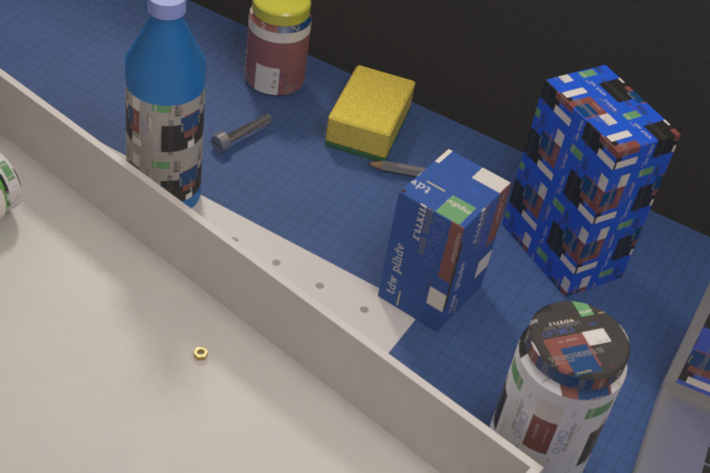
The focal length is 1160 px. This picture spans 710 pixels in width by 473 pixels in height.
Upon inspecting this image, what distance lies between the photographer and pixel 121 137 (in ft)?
3.58

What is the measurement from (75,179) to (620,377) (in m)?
0.51

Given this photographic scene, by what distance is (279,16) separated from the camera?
109.9 centimetres

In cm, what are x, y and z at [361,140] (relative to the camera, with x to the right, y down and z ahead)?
(0.6, -9.1, 110.3)

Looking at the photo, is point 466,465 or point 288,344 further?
point 288,344

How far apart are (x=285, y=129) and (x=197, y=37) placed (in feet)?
0.56

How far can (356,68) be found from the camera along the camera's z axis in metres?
1.16

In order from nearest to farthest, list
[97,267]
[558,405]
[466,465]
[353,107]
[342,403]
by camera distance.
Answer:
[558,405]
[466,465]
[342,403]
[97,267]
[353,107]

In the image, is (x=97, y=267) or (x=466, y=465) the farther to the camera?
(x=97, y=267)

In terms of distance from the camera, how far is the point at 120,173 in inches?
37.79

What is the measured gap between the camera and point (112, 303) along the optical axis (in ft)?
3.08

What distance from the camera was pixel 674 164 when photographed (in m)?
1.19

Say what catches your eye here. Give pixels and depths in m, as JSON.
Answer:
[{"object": "jar", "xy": [277, 45], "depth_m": 1.118}, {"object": "bolt", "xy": [226, 140], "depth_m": 1.084}]

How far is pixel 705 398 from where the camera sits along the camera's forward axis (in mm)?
929

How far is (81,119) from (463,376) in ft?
1.47

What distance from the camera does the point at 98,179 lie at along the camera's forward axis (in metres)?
0.99

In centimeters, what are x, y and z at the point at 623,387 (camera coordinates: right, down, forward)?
(22.0, 12.4, 94.8)

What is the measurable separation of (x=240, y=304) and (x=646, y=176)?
1.137ft
